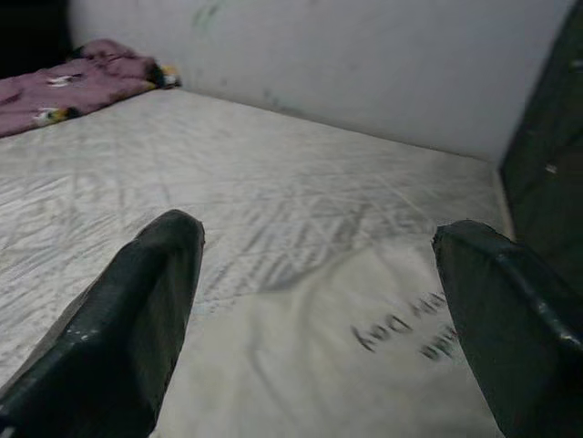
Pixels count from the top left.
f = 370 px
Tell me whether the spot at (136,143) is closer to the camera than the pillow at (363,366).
No.

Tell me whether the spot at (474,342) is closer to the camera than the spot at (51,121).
Yes.

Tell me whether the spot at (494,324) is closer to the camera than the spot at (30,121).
Yes.

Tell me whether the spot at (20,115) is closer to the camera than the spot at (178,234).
No.

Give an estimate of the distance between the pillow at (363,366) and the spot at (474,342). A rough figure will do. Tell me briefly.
Close to 259 millimeters.

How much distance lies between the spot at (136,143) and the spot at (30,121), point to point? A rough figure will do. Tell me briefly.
approx 313 millimeters

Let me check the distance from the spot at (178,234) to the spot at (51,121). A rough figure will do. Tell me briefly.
That's roughly 1255 millimeters.

